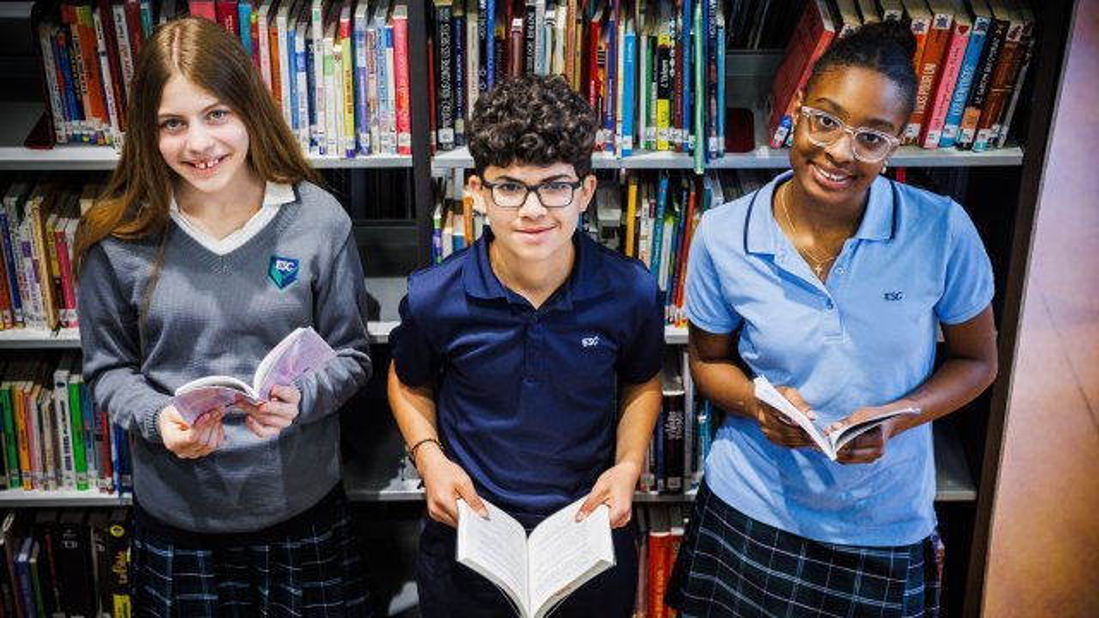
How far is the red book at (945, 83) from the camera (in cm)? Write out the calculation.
Opposite edges: (964, 9), (929, 148)
True size ≈ 29.2 cm
Size in pixels = sqrt((964 - 929)^2 + (148 - 9)^2) = 143 px
Focal length ≈ 1190 px
Distance = focal length * true size / size in pixels = 1190 * 29.2 / 143 = 243.0 cm
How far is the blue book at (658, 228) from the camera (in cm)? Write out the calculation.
Opposite edges: (665, 173), (653, 274)
True size ≈ 21.9 cm
Size in pixels = sqrt((665 - 653)^2 + (274 - 173)^2) = 102 px
Distance = focal length * true size / size in pixels = 1190 * 21.9 / 102 = 255.5 cm
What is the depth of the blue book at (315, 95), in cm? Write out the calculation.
Opposite edges: (314, 24), (318, 154)
True size ≈ 26.6 cm
Size in pixels = sqrt((318 - 314)^2 + (154 - 24)^2) = 130 px
Distance = focal length * true size / size in pixels = 1190 * 26.6 / 130 = 243.5 cm
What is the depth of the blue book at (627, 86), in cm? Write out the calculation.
Opposite edges: (633, 17), (623, 156)
True size ≈ 28.5 cm
Size in pixels = sqrt((633 - 623)^2 + (156 - 17)^2) = 139 px
Distance = focal length * true size / size in pixels = 1190 * 28.5 / 139 = 244.0 cm
